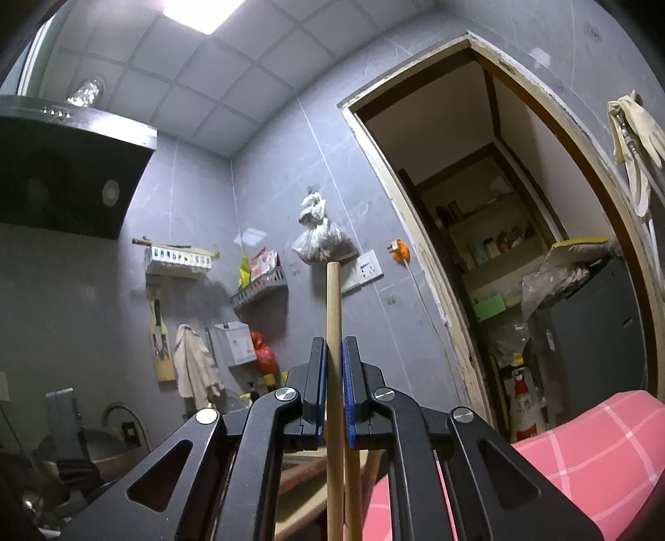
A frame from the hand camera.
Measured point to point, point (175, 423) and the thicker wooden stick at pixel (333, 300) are 84.0 cm apart.
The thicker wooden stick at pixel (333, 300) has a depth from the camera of 13.6 cm.
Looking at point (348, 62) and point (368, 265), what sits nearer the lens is point (368, 265).
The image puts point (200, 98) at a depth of 97.0 cm.
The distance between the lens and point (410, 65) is 78.1 cm.
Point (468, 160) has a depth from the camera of 175.1 cm.
